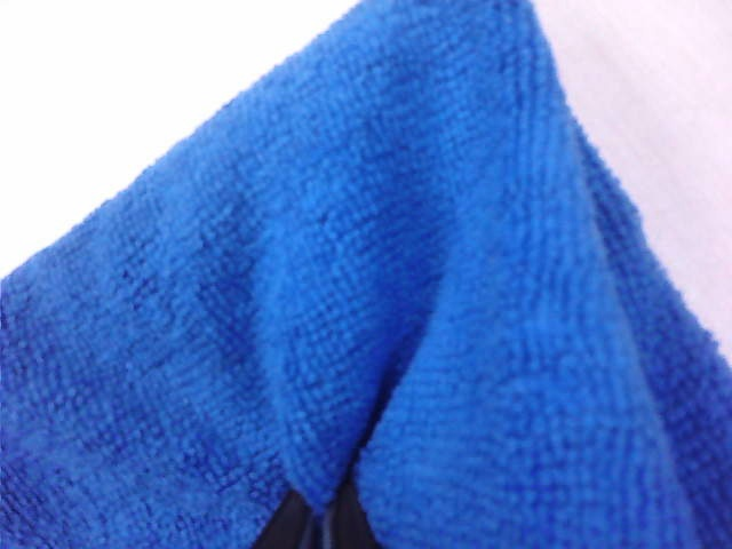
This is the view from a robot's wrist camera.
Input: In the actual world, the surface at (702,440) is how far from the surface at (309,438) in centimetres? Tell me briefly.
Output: Roughly 6.2 cm.
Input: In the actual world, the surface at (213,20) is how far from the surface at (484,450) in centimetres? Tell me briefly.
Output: Roughly 10.4 cm.
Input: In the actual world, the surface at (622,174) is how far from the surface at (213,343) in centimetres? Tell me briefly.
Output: Roughly 8.1 cm.
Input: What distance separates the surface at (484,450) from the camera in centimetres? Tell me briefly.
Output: I'd estimate 8.1 cm.
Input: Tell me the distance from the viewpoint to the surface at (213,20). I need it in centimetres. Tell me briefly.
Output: Approximately 11.5 cm.
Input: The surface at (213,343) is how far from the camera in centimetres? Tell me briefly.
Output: Roughly 9.6 cm.
